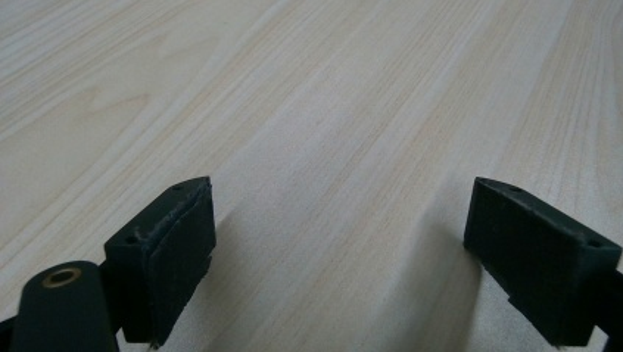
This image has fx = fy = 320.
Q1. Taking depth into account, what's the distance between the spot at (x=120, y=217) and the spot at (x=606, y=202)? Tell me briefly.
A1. The distance is about 16.6 cm.

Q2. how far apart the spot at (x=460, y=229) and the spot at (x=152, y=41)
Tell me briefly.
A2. About 15.1 cm, straight-line.

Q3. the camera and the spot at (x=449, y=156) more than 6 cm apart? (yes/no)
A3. yes

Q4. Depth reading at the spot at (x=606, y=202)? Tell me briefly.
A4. Somewhere near 11.0 cm.

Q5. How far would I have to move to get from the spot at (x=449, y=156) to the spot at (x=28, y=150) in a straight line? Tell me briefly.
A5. It comes to 15.7 cm.

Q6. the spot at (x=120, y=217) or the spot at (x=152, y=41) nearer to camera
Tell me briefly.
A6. That's the spot at (x=120, y=217).

